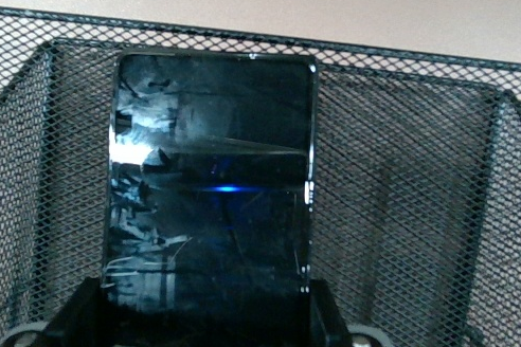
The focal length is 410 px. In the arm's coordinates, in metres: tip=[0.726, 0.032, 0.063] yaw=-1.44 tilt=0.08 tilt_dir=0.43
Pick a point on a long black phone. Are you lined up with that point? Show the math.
Long black phone: pixel (211, 187)
Spot straight below the gripper: (208, 295)
Offset right in the image ≈ 0.003 m
Offset up in the image ≈ 0.046 m
Image right, in the arm's axes = (cos(yaw), sin(yaw)) = (cos(-1.44), sin(-1.44)) = (0.130, -0.991)
Image up, in the arm's axes = (-sin(yaw), cos(yaw)) = (0.991, 0.130)
Move = offset right × image right + offset up × image up = 0.003 × (0.130, -0.991) + 0.046 × (0.991, 0.130) = (0.046, 0.003) m
Target = tip + move = (0.726, 0.032) + (0.046, 0.003) = (0.772, 0.035) m
Length of the move = √(0.046² + 0.003²) = 0.046 m
Lined up (within 0.02 m)? 0.046 ≥ 0.02, so no
